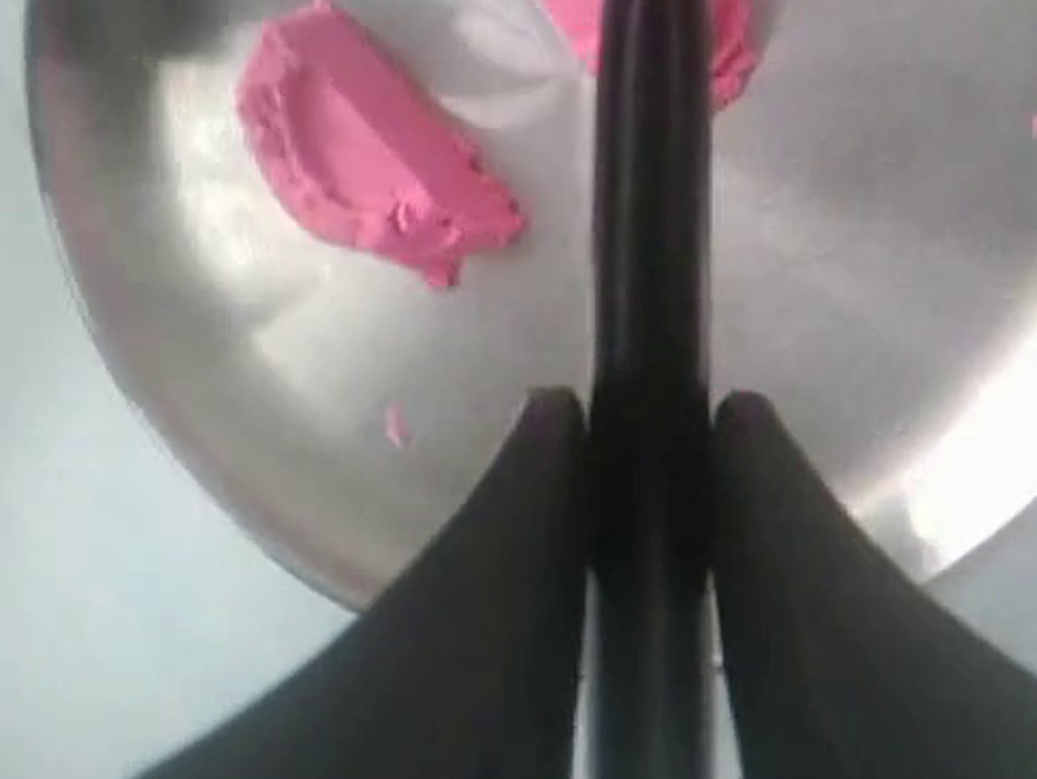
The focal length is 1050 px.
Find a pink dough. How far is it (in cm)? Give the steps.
Location: (365, 159)
Edges: (258, 50), (462, 260)
Apparent size = √((462 − 258)² + (260 − 50)²) = 293 px
Physical size ≈ 6.8 cm
Distance = focal length × physical size / apparent size = 1050 × 6.8 / 293 = 24.4 cm
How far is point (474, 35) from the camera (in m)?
0.25
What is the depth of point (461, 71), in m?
0.25
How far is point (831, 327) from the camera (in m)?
0.22
